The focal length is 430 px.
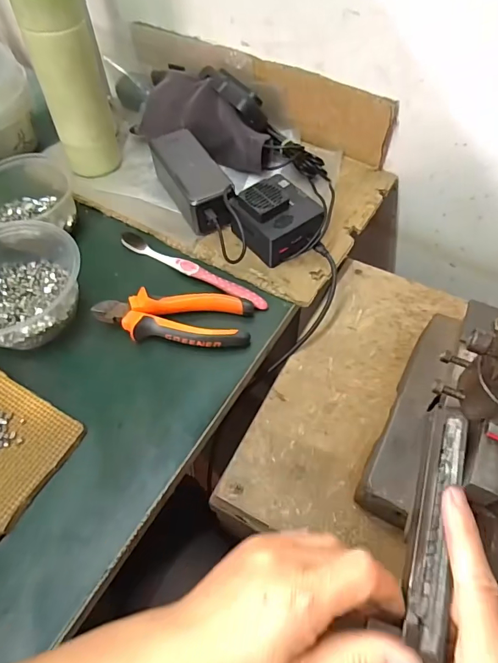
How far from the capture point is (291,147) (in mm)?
533

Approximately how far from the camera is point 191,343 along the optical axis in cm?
41.0

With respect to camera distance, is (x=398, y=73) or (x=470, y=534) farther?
(x=398, y=73)

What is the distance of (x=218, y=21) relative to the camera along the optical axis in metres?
0.53

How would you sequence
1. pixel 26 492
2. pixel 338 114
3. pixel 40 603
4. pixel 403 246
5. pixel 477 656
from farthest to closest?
1. pixel 403 246
2. pixel 338 114
3. pixel 26 492
4. pixel 40 603
5. pixel 477 656

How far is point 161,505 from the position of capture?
354 millimetres

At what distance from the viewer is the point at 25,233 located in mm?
462

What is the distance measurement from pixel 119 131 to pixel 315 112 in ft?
0.88

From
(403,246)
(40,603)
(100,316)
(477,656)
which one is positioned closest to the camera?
(477,656)

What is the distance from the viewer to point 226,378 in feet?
1.31

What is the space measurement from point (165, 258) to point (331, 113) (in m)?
0.27

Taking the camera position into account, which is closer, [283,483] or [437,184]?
[283,483]

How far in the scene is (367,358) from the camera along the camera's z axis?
430 mm

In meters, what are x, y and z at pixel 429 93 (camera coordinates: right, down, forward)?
(0.191, -0.252, 0.457)

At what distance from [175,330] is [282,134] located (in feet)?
1.04

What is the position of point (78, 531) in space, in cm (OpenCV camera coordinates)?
(-13.2, 15.5, 33.5)

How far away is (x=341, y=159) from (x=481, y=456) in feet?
1.36

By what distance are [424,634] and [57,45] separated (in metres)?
0.56

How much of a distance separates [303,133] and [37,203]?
346 mm

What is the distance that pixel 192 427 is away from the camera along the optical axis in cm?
37.3

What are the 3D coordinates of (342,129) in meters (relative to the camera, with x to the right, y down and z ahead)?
(0.115, -0.250, 0.535)

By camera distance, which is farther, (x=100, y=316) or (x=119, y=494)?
(x=100, y=316)

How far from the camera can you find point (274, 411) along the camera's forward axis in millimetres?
403
